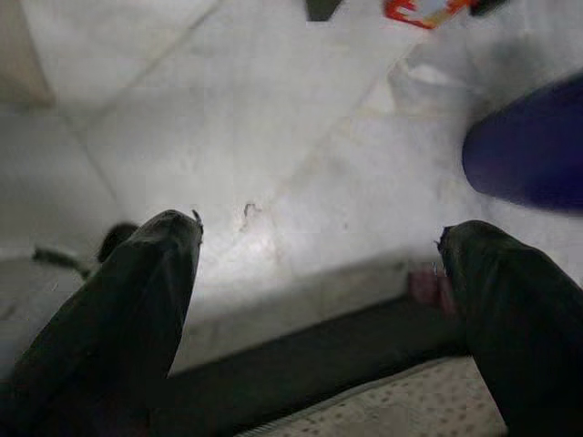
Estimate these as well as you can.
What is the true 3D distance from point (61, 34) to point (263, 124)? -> roughly 12.6 inches
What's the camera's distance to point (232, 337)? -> roughly 24.8 inches
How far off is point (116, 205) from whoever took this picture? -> roughly 22.2 inches
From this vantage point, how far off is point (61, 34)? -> roughly 20.8 inches
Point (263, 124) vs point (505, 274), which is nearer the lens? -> point (505, 274)
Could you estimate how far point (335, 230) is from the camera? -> roughly 26.5 inches
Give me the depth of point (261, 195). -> roughly 24.7 inches
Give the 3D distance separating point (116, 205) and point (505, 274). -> roughly 23.0 inches
